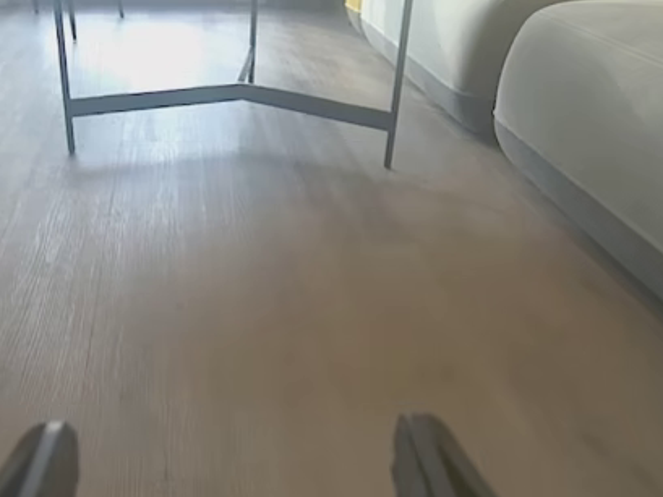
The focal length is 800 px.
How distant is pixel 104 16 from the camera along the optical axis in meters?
2.793

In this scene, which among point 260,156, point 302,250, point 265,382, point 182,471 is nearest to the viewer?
point 182,471

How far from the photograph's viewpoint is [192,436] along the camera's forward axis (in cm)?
85.0

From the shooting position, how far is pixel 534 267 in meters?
1.263

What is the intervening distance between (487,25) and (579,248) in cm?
61.3

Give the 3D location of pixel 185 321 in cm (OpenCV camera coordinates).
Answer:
(-20.0, 9.8, 106.1)

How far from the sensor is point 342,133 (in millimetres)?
1793

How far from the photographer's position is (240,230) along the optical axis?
1329 millimetres

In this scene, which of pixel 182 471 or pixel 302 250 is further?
pixel 302 250

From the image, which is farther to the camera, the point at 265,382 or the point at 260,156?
the point at 260,156

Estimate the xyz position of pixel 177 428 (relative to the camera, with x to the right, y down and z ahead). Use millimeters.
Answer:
(-173, 200, 859)

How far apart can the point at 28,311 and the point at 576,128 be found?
0.890 meters

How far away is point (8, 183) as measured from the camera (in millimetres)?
1464

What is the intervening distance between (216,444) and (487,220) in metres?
0.745

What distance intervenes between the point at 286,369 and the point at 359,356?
9.9 cm

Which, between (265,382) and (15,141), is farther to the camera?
(15,141)

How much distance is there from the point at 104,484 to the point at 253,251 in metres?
0.549

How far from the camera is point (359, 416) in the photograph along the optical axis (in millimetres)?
899

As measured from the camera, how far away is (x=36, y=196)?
1414mm

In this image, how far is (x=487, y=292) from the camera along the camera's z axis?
1.177 metres

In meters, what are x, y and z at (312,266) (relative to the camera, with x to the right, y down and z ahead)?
(-0.033, 0.028, 1.223)

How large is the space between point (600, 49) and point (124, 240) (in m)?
0.801

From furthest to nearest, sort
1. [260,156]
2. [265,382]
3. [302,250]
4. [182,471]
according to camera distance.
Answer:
[260,156] → [302,250] → [265,382] → [182,471]
